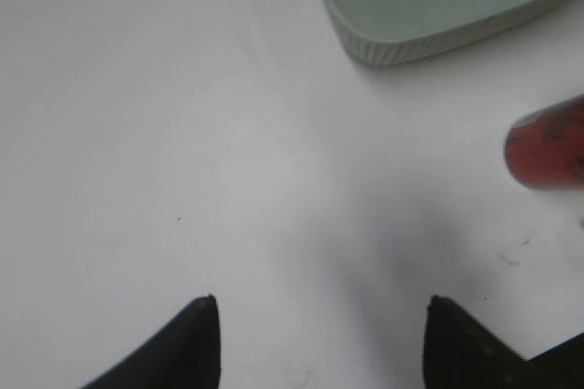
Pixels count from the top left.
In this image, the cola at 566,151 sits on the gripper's right.
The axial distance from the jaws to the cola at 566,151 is 15 cm.
